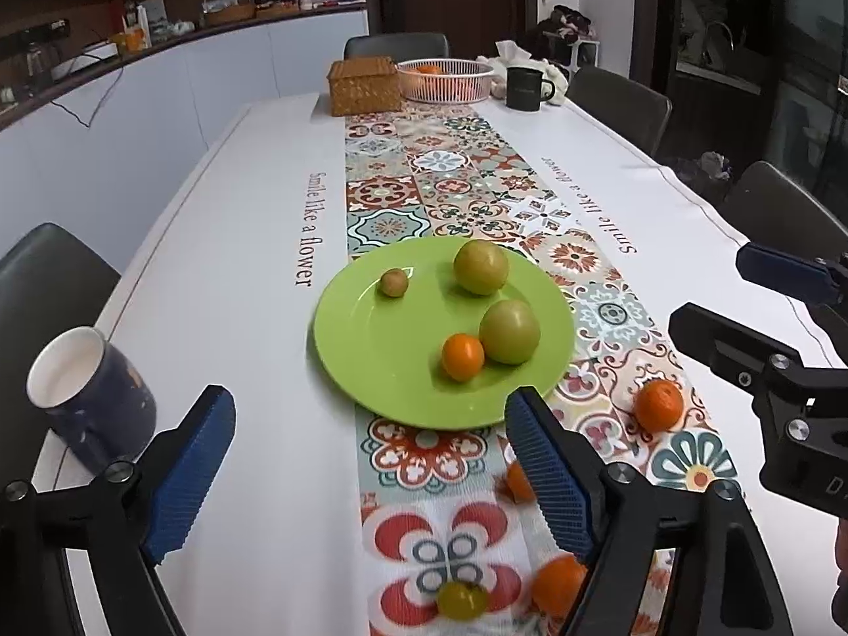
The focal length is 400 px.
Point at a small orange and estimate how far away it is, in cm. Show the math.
Pixel: (464, 351)
Endpoints: (463, 333), (463, 382)
Size in the image = 382 - 333 = 49 px
Real size ≈ 3.5 cm
Distance from the camera = focal length × real size / size in the image = 400 × 3.5 / 49 = 28.6 cm
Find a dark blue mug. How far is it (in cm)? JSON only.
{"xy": [98, 405], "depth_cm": 22.0}
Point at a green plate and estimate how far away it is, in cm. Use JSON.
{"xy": [379, 345], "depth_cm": 32.7}
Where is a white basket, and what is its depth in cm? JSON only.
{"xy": [464, 81], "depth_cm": 82.1}
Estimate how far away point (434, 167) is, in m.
0.59
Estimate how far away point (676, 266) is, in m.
0.37
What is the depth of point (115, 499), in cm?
6.3
